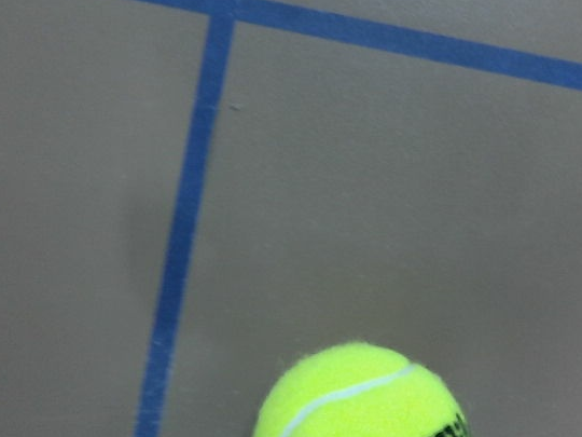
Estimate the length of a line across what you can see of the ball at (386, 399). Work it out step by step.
Actual size ≈ 5.3 cm
Endpoints: (266, 399), (454, 399)
Apparent size = 454 - 266 = 188 px
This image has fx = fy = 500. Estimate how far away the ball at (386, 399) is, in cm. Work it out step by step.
Depth = focal length × actual size / apparent size = 500 × 5.3 / 188 = 14.1 cm
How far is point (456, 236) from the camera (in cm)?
20.8
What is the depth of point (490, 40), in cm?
20.7
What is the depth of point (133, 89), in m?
0.21
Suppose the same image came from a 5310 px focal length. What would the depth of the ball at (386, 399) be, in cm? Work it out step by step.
Depth = focal length × actual size / apparent size = 5310 × 5.3 / 188 = 149.7 cm
